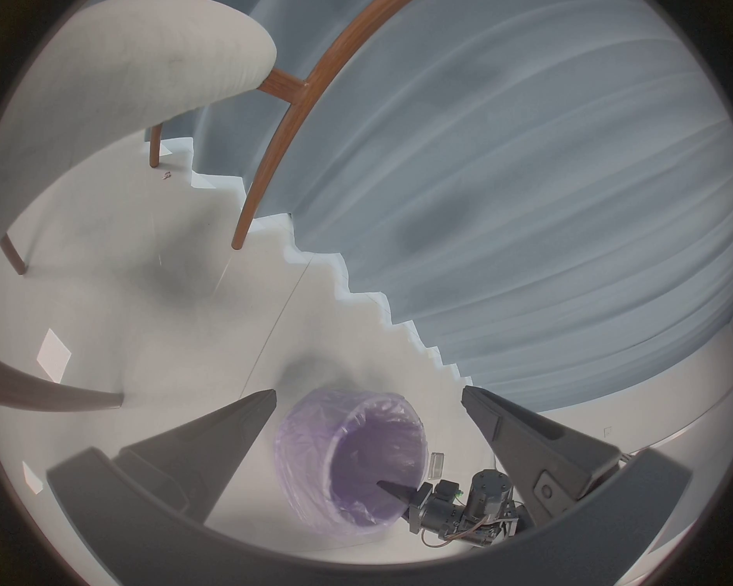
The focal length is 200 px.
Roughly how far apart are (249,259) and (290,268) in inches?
4.50

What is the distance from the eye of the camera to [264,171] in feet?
0.883

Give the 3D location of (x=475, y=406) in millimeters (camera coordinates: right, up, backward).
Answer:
(50, -52, -78)

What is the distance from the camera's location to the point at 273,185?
0.397 m

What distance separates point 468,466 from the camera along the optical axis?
0.846m

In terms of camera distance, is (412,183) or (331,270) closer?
(412,183)

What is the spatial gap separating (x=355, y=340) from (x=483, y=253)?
0.460 metres

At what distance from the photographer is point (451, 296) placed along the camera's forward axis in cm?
58.5

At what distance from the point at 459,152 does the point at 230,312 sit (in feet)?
1.888

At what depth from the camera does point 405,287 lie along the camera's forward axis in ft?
2.250

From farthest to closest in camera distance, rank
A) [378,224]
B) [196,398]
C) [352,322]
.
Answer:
[352,322] → [378,224] → [196,398]

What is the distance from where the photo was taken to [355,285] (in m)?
0.609

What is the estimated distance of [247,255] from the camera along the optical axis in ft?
1.503

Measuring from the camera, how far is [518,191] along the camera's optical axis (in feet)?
1.025

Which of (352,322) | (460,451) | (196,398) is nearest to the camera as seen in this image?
(196,398)

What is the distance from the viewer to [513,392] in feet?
3.489

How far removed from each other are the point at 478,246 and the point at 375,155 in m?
0.358

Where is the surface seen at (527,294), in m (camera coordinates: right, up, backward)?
(0.517, -0.005, -0.544)

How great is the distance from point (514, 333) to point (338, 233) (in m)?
0.751

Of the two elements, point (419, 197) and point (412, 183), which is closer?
point (412, 183)

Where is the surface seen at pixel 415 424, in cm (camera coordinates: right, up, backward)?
(9.1, -24.4, -32.9)

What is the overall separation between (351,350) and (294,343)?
18.4 centimetres

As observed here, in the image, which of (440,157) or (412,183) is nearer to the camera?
(440,157)
